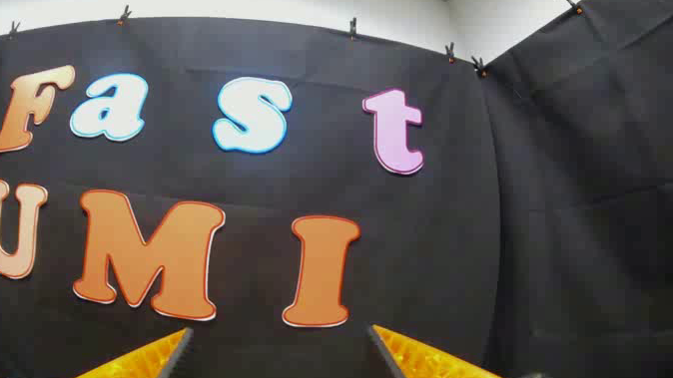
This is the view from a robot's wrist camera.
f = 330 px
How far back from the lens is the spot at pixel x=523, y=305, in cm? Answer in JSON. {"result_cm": 75.4}
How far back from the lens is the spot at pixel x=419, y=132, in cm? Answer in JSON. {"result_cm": 91.6}
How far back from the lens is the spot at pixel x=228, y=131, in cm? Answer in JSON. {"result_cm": 75.2}
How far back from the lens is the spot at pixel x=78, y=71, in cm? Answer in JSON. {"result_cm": 71.0}
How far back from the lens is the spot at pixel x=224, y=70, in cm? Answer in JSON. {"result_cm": 82.1}
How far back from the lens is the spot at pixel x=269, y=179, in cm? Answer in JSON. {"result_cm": 74.1}
